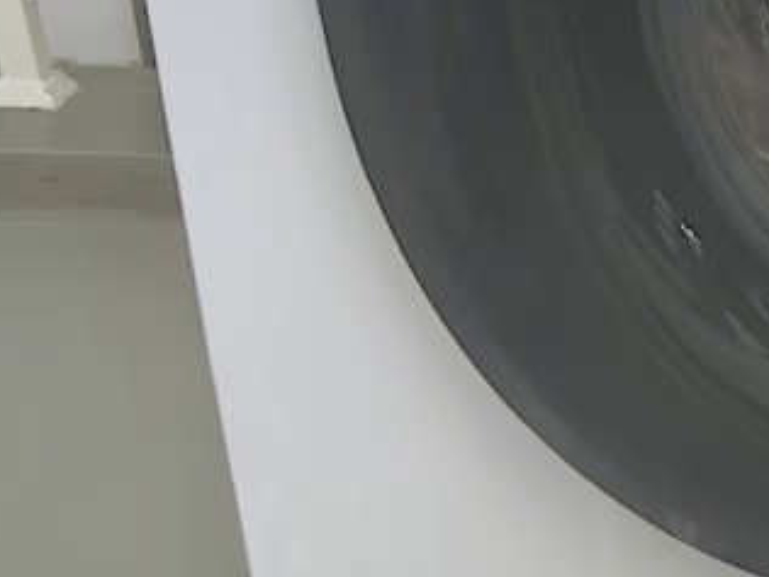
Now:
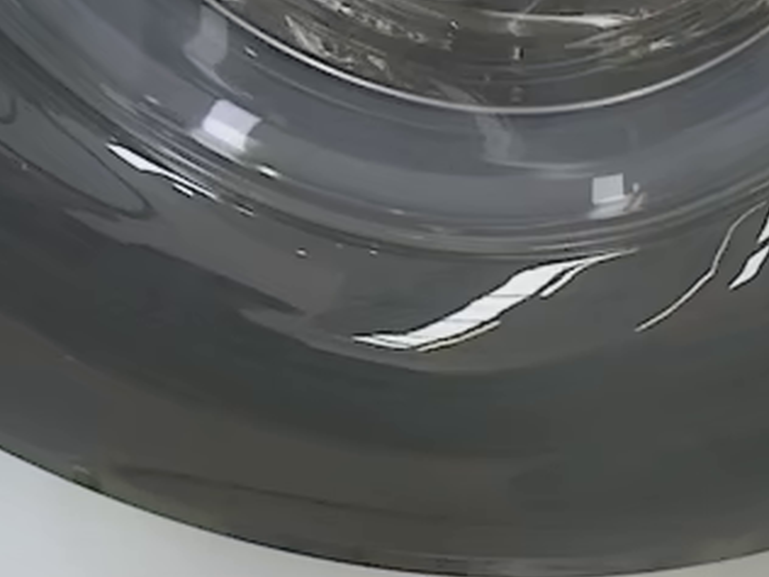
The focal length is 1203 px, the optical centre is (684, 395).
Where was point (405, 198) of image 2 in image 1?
out of view
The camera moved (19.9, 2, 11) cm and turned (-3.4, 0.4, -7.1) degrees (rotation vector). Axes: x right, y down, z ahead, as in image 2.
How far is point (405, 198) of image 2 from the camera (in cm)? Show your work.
In image 1: out of view, so can't triangulate
Depth ≈ 35.2 cm
